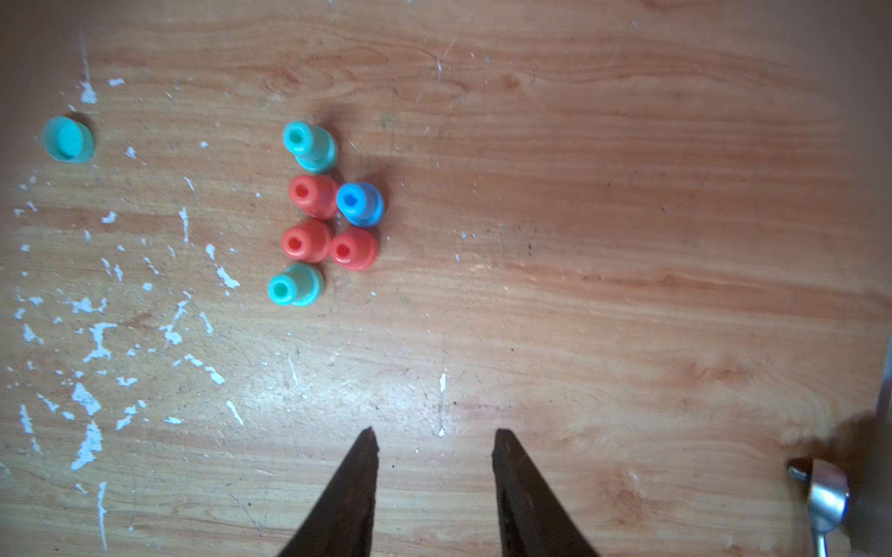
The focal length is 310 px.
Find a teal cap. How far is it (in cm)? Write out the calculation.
Location: (295, 287)
Opposite edges: (269, 284), (323, 284)
Apparent size = 323 − 269 = 54 px
Real size ≈ 3.2 cm
Distance from the camera = focal length × real size / apparent size = 310 × 3.2 / 54 = 18.4 cm
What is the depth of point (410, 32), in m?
0.201
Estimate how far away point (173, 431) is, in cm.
22.4
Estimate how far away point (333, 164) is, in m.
0.203
